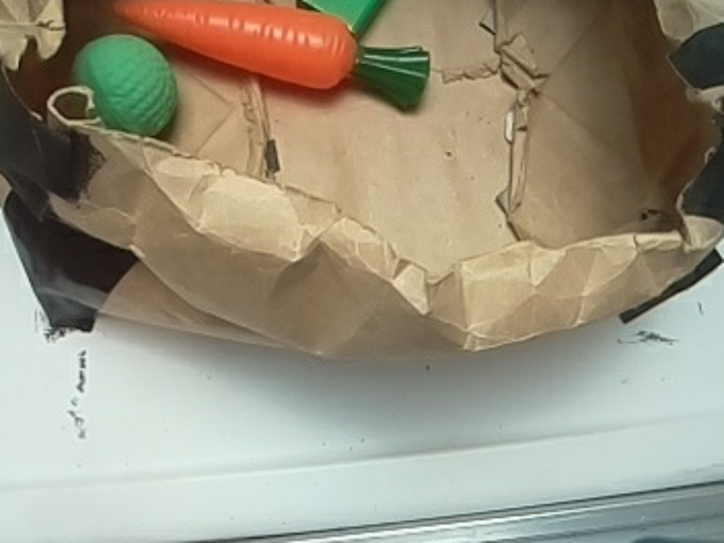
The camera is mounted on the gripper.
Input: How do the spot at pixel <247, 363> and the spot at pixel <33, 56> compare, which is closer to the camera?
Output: The spot at pixel <33, 56>.
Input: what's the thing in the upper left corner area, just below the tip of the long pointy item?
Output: it's a green textured ball.
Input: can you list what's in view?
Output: paper bag, toy carrot, green ball, part of a green object, black tape, white surface
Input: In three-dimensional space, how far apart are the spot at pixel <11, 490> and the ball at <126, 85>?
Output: Roughly 167 millimeters.
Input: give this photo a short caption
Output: toys inside a crumpled paper bag
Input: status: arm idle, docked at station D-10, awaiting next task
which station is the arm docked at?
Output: the arm is docked at station D-10.
